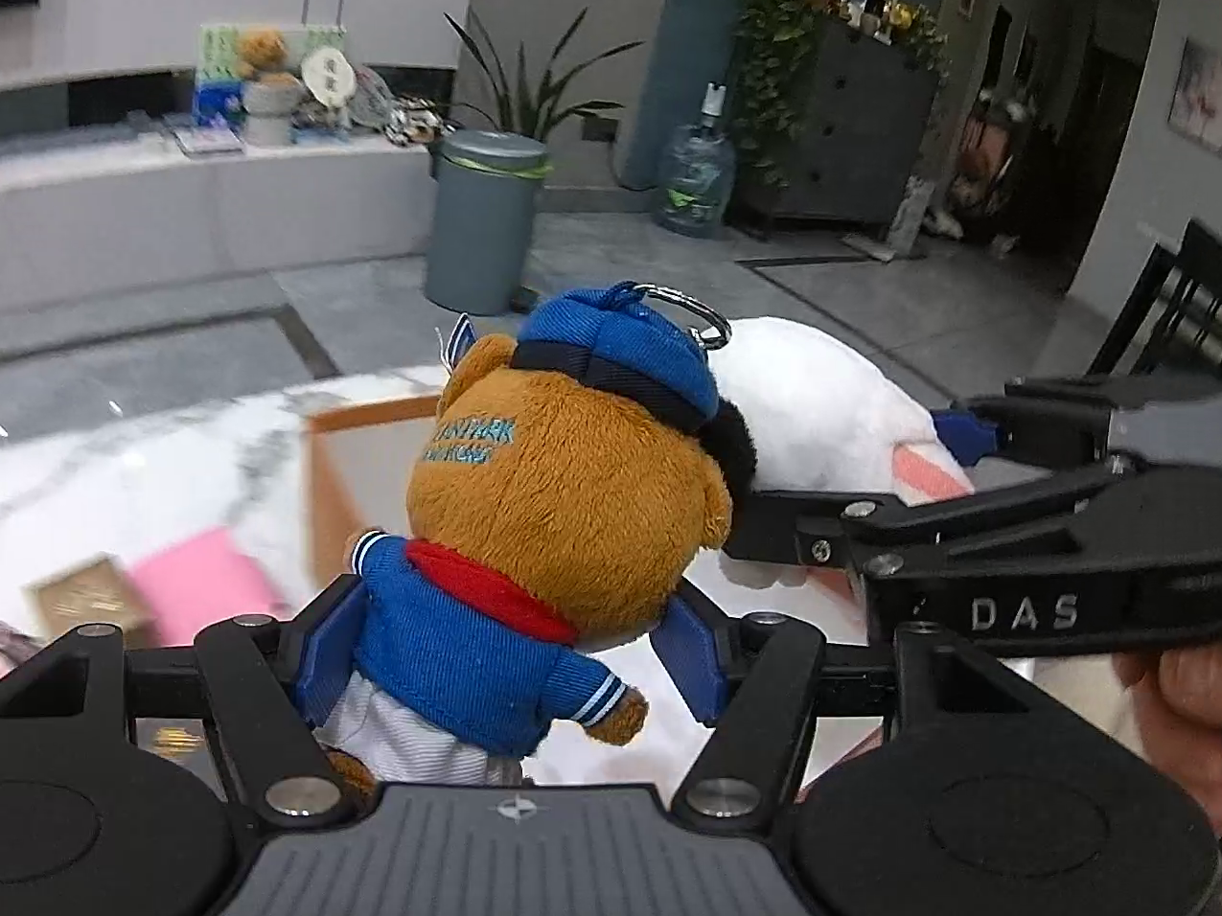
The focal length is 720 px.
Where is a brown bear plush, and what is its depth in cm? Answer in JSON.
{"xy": [564, 492], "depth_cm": 12.5}
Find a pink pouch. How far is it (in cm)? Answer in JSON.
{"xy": [196, 583], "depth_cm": 37.7}
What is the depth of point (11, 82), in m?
1.259
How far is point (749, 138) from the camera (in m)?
2.500
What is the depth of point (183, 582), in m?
0.376
